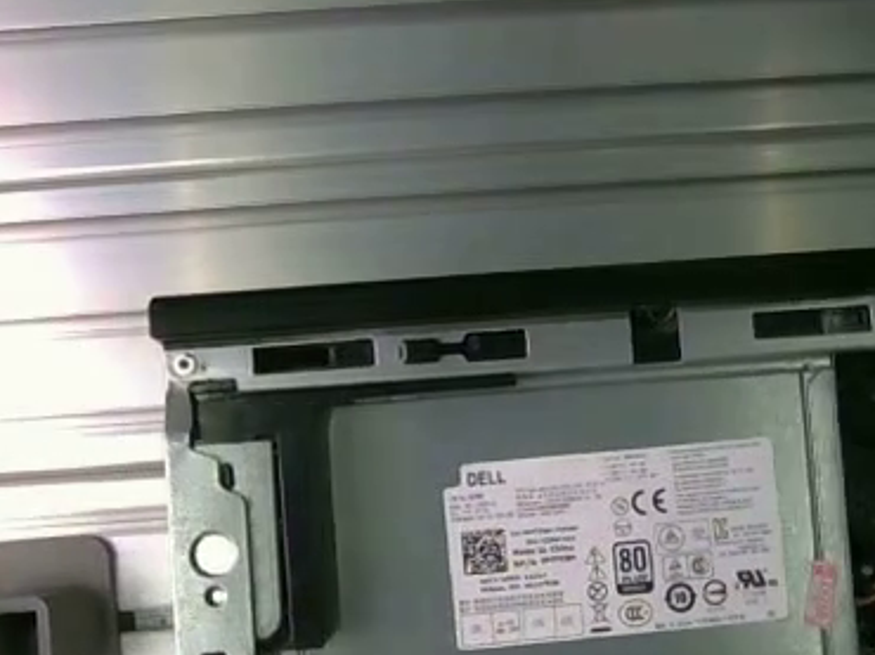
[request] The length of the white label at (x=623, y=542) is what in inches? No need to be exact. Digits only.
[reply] 3
